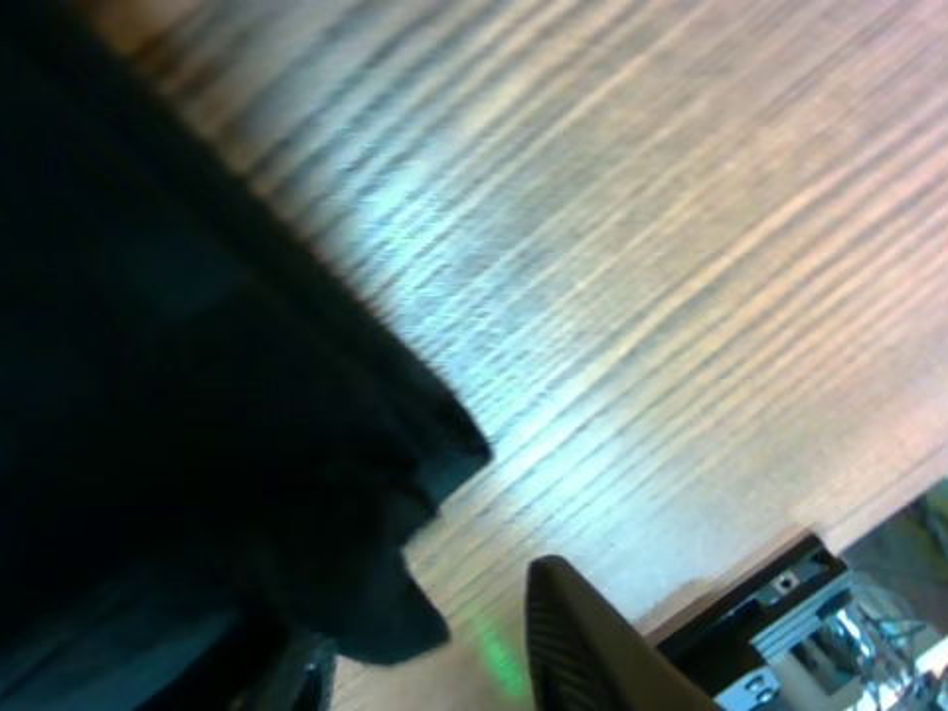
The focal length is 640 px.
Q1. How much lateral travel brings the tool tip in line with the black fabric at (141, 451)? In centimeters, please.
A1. It's 4.3cm to the left.

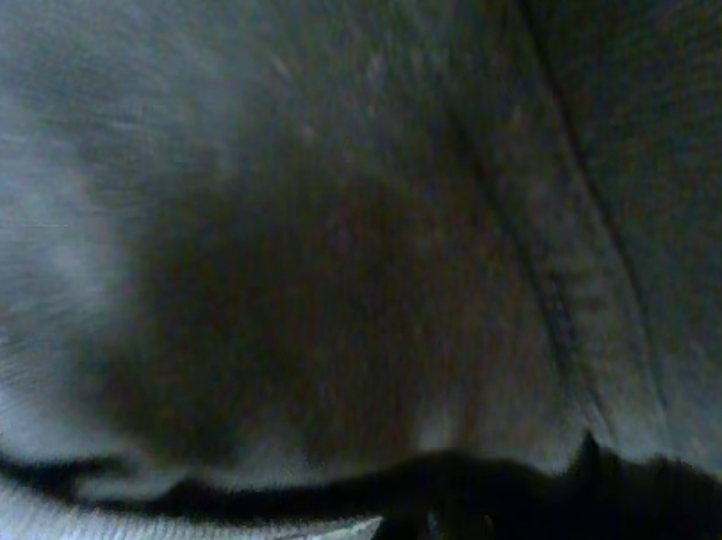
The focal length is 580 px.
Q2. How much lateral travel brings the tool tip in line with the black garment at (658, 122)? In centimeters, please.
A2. It's 3.4cm to the right.

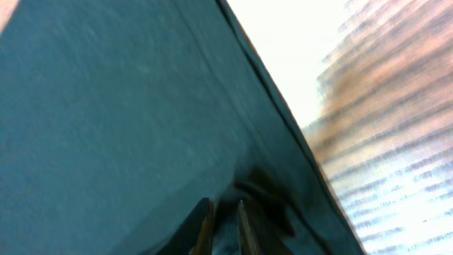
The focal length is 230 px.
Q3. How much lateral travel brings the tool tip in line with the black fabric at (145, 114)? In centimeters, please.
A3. It's 4.7cm to the left.

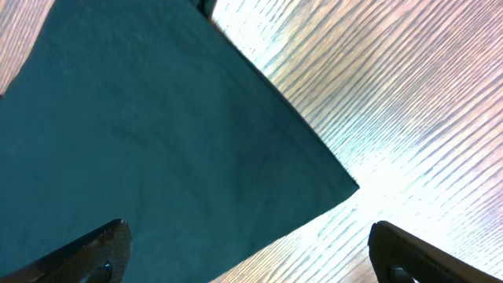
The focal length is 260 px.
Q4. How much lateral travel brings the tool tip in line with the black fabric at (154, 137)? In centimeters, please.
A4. It's 9.7cm to the left.

